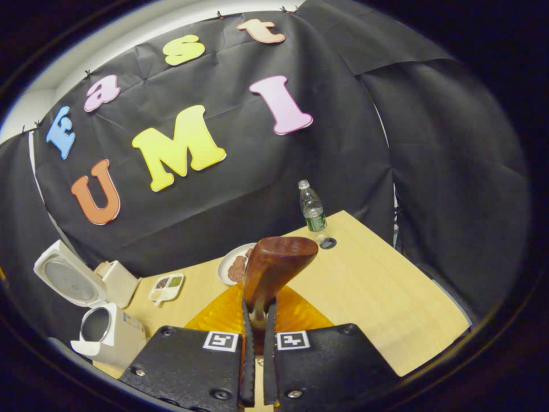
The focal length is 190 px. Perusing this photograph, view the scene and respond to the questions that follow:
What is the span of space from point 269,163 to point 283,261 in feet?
2.122

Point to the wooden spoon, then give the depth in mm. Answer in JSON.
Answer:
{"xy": [273, 269], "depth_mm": 83}

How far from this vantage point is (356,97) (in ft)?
2.148

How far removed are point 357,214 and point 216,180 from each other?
67.2cm

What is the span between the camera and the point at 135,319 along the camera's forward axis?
0.322 meters

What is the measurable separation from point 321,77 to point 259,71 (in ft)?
0.910

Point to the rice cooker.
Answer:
(108, 337)

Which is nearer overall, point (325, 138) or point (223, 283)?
point (223, 283)

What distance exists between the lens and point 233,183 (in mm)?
693

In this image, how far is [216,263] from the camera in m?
0.622

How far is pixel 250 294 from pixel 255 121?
0.707 metres

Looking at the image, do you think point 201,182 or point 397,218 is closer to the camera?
point 201,182

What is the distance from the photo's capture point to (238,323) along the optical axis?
81 millimetres

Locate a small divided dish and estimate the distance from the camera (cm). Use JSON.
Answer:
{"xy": [166, 288], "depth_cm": 52.3}

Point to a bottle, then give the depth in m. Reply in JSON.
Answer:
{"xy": [311, 207], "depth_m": 0.501}

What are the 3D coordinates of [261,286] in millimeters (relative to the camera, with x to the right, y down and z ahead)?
(-6, 49, 91)

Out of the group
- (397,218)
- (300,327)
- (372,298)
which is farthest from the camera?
(397,218)

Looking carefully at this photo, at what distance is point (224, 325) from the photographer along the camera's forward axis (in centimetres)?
7.6

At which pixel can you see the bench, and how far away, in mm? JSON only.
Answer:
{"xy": [386, 297], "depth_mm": 281}

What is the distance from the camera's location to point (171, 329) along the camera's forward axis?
0.057 m

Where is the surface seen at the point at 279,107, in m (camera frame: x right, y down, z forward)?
(0.032, -0.445, 0.645)

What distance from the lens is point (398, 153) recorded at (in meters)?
0.686

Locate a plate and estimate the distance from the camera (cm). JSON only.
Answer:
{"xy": [229, 262], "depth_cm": 58.7}
